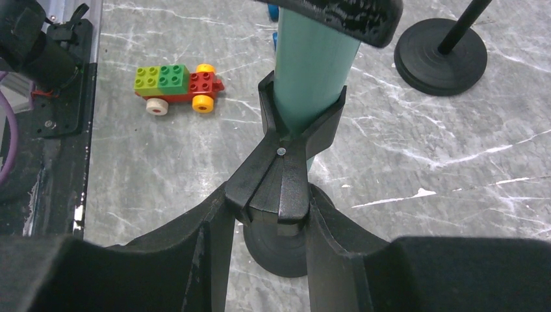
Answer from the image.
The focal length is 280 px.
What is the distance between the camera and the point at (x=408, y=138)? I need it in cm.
~35.1 cm
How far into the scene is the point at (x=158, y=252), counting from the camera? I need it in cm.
~5.2 cm
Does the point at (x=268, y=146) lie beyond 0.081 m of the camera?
yes
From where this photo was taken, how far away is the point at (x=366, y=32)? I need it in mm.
~70 mm
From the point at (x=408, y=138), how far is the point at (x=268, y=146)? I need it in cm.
~27.8 cm
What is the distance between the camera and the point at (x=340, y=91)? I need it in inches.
~5.1 in
